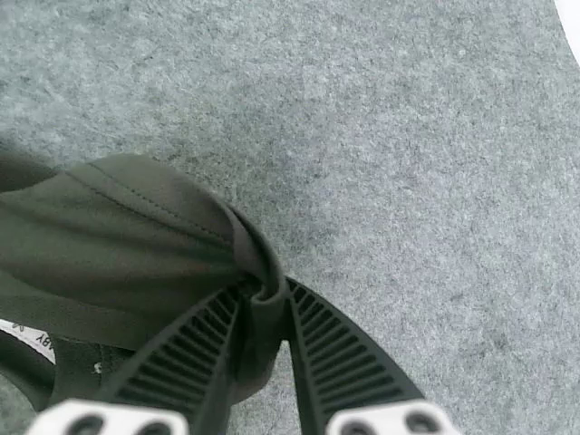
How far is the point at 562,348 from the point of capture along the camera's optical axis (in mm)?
303

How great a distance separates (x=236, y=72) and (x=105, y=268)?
0.492 feet

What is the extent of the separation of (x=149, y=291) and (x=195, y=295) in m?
0.016

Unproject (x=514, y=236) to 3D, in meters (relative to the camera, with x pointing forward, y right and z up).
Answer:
(0.308, 0.162, -0.014)

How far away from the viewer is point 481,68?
335 millimetres

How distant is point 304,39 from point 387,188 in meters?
0.114

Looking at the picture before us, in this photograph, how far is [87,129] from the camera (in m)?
0.208

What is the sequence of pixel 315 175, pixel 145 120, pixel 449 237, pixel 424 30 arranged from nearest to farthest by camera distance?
pixel 145 120
pixel 315 175
pixel 449 237
pixel 424 30

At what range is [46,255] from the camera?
0.471ft

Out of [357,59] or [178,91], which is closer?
[178,91]

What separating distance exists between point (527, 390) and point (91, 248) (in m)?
0.290

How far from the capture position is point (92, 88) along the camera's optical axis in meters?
0.213

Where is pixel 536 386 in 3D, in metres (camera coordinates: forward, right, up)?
(0.286, 0.166, -0.118)

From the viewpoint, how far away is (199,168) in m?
0.226

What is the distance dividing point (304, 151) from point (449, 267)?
127 mm

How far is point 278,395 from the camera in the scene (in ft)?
0.712

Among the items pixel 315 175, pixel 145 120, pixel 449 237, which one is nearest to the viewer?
pixel 145 120

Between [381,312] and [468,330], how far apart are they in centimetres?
6.9

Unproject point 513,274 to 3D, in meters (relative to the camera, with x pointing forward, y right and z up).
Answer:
(0.300, 0.157, -0.041)

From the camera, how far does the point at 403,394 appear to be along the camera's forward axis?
0.084 meters

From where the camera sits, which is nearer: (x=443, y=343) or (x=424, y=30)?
(x=443, y=343)

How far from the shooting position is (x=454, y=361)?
0.867 feet
